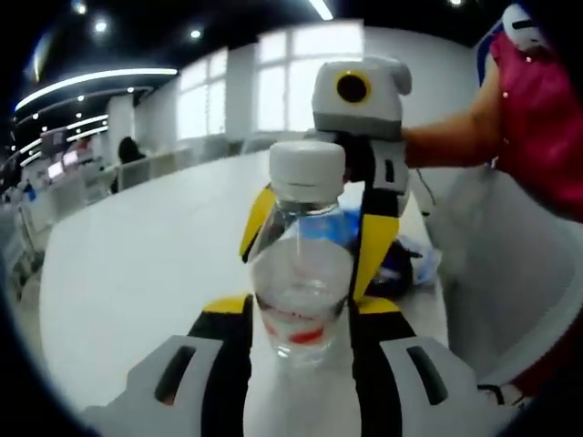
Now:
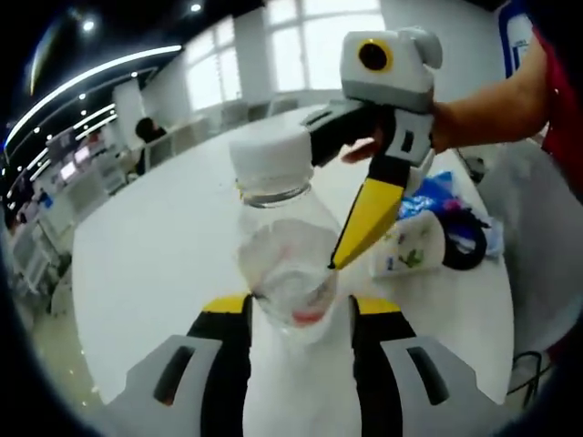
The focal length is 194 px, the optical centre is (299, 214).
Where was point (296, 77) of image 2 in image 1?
[277, 117]
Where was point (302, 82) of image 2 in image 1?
[282, 122]
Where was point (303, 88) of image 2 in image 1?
[282, 129]
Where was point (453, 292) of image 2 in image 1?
hidden
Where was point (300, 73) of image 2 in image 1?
[281, 113]
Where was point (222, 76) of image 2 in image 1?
[209, 109]
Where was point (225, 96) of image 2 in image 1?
[209, 130]
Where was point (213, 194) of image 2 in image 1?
[167, 217]
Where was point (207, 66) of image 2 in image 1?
[197, 95]
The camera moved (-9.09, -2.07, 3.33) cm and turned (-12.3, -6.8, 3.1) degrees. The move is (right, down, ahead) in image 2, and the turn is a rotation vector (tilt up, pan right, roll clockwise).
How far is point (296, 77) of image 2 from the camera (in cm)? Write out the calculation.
In image 1: (277, 117)
Lens distortion: too large to triangulate
Depth by eye ≈ 227.4 cm
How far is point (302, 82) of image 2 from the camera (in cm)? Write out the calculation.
In image 1: (282, 122)
Lens distortion: too large to triangulate
Depth by eye ≈ 228.4 cm
